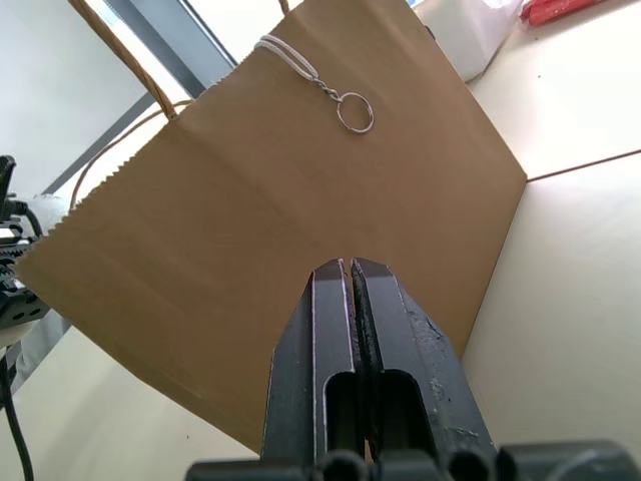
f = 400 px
Q1. please estimate depth for the surface at x=616, y=204
A1. 19.7 centimeters

Q2. need distance the surface at x=342, y=332 to the surface at x=397, y=34
A2. 17.7 centimeters

Q3. Find the distance between the surface at x=342, y=332 and the camera.
A3. 6.9 centimeters

Q4. From where this photo was taken, how far away is the surface at x=351, y=86?
A4. 16.9 centimeters

Q5. Tell me the distance between the camera and the surface at x=209, y=291.
A5. 12.9 centimeters

Q6. depth check: the surface at x=397, y=34 vs the surface at x=406, y=360, which is farther
A6. the surface at x=397, y=34

Q7. 20 centimeters: is the surface at x=125, y=332 farther than that from the camera?
A7. no

